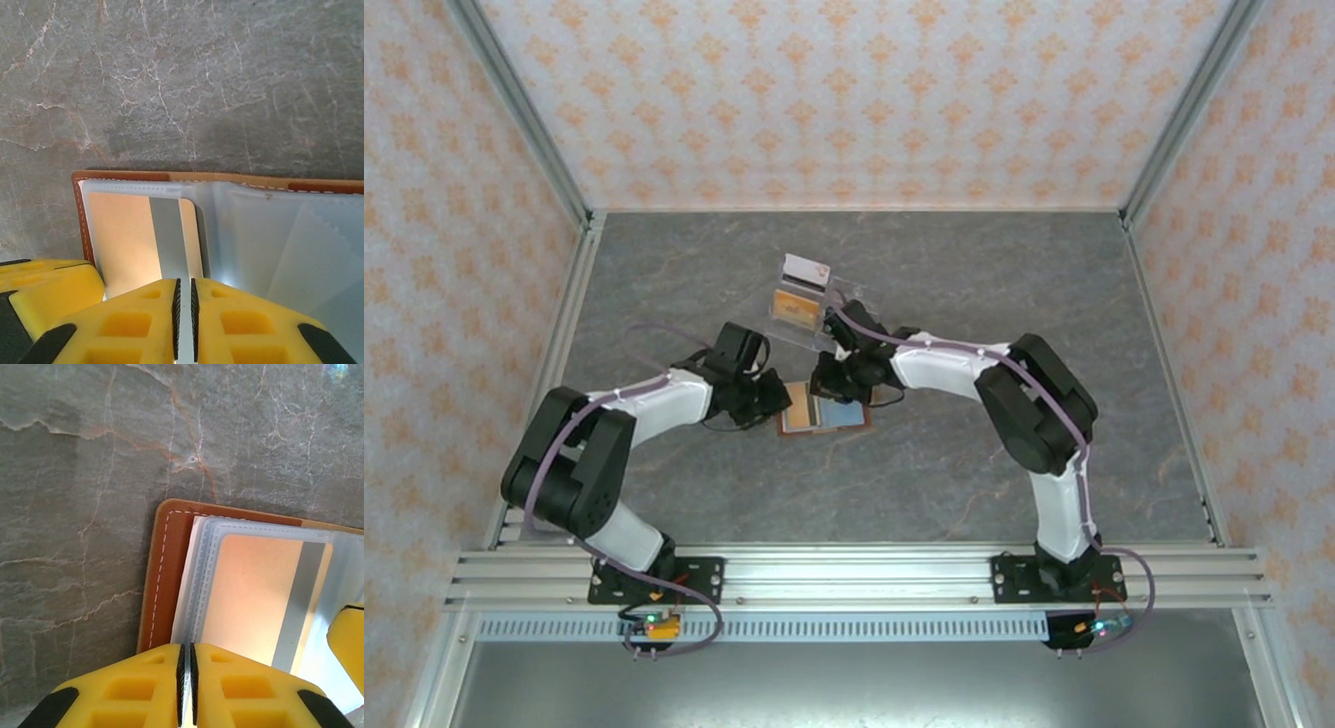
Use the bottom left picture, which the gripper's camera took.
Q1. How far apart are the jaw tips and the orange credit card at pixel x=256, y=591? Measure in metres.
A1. 0.031 metres

